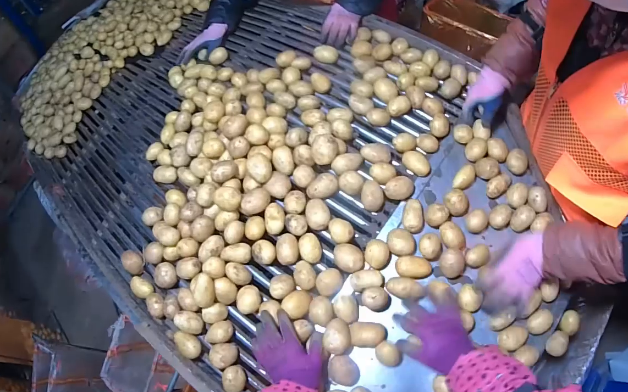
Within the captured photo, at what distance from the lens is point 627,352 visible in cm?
69.8

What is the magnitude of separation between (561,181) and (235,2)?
0.98m

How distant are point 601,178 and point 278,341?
0.60 meters

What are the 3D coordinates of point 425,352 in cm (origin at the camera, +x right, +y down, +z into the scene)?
(18.2, 25.9, 49.7)

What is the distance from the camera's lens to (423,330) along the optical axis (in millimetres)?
512

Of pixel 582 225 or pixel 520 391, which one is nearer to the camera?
pixel 520 391

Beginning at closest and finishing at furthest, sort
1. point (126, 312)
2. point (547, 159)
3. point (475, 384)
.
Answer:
1. point (475, 384)
2. point (547, 159)
3. point (126, 312)

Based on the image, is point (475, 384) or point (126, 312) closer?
point (475, 384)

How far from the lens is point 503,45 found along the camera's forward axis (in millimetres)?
565

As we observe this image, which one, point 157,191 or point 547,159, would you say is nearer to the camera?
point 547,159

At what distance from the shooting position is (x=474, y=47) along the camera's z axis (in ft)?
3.19

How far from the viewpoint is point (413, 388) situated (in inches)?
21.39

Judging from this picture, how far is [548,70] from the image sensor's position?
15.94 inches

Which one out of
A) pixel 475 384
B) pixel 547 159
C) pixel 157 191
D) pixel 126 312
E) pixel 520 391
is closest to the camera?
pixel 520 391

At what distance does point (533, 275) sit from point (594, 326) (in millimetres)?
357

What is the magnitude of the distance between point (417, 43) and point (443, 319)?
0.69 meters

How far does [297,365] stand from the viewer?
0.53m

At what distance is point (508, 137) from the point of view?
27.53 inches

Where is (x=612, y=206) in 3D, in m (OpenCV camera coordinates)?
(0.527, -0.003, 0.433)

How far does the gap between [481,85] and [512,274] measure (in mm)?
398

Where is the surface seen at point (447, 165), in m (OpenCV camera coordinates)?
(0.287, -0.071, 0.696)

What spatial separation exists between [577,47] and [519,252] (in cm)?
35.9

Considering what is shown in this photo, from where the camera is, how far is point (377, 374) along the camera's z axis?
1.839 feet
